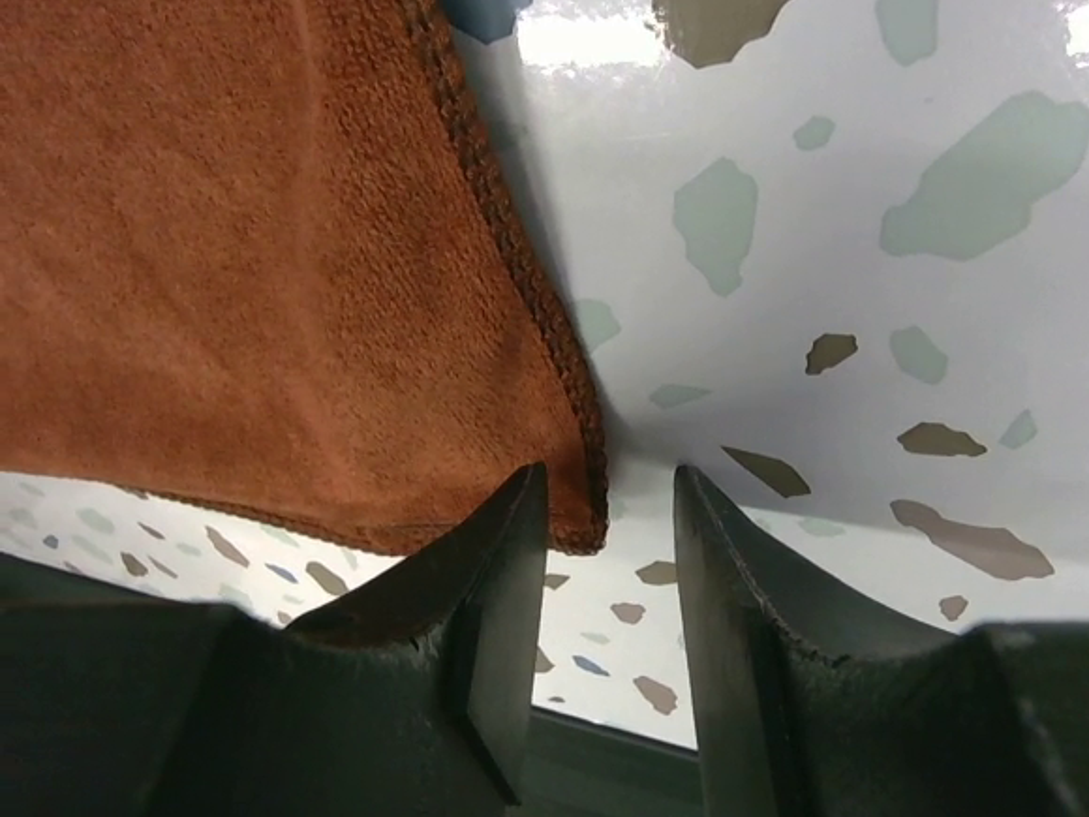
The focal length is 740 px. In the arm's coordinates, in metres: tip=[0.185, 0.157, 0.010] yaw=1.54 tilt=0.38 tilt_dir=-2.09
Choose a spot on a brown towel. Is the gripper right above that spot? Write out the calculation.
Brown towel: at (282, 308)
Spot straight below the gripper: (613, 473)
Gap right in the picture ≈ -0.071 m
Gap up in the picture ≈ 0.027 m
Picture right, in the arm's axes = (cos(yaw), sin(yaw)) = (cos(1.54), sin(1.54)) = (0.031, 1.000)
Picture up, in the arm's axes = (-sin(yaw), cos(yaw)) = (-1.000, 0.031)
Move = gap right · picture right + gap up · picture up = -0.071 · (0.031, 1.000) + 0.027 · (-1.000, 0.031) = (-0.029, -0.070) m
New position = tip + move = (0.185, 0.157) + (-0.029, -0.070) = (0.156, 0.087) m
Length of the move = √((-0.029)² + (-0.070)²) = 0.076 m
Lined up (within 0.02 m)? 0.076 ≥ 0.02, so no
